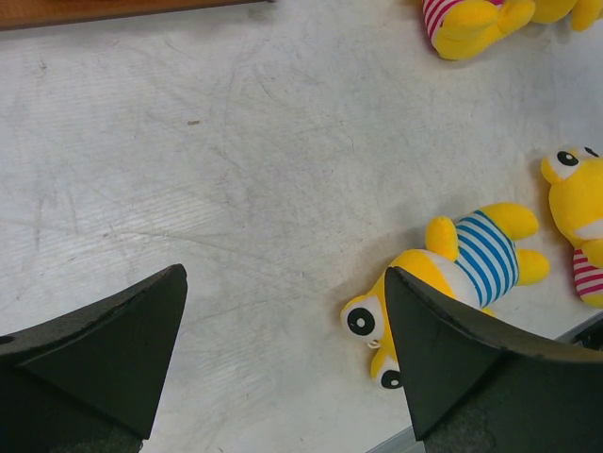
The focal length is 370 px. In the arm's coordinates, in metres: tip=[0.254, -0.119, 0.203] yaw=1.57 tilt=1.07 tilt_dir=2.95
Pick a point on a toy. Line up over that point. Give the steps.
Toy: at (472, 261)
Where the gripper would land: (225, 279)
Gap right in the picture ≈ 0.209 m
Gap up in the picture ≈ 0.019 m
Picture right, in the arm's axes = (cos(yaw), sin(yaw)) = (cos(1.57), sin(1.57)) = (0.001, 1.000)
Picture up, in the arm's axes = (-sin(yaw), cos(yaw)) = (-1.000, 0.001)
Move = gap right × picture right + gap up × picture up = 0.209 × (0.001, 1.000) + 0.019 × (-1.000, 0.001) = (-0.019, 0.209) m
Target = tip + move = (0.254, -0.119) + (-0.019, 0.209) = (0.235, 0.090) m
Length of the move = √((-0.019)² + 0.209²) = 0.210 m
Lined up before the move (within 0.02 m)? 0.210 ≥ 0.02, so no
